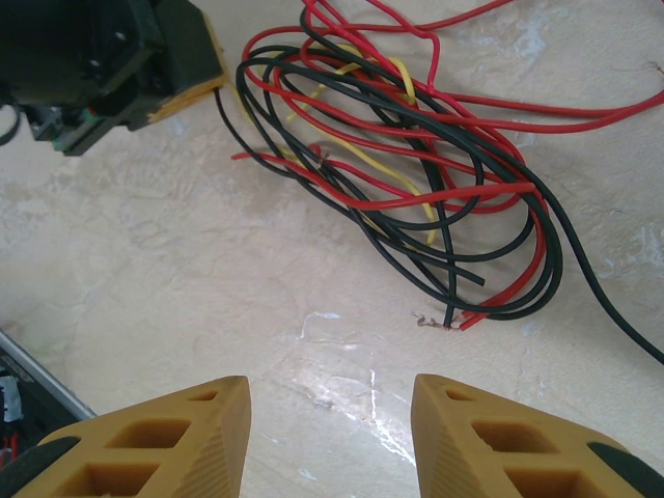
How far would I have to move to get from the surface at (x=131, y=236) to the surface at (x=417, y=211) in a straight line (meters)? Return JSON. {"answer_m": 0.208}
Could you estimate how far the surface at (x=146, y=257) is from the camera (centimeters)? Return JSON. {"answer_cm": 28.6}
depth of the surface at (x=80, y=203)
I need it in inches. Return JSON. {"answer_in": 12.8}
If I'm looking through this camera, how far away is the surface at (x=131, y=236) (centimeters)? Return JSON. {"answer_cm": 29.5}
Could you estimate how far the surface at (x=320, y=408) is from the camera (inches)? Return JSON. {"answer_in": 8.6}
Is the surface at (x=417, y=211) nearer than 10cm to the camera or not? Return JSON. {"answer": false}
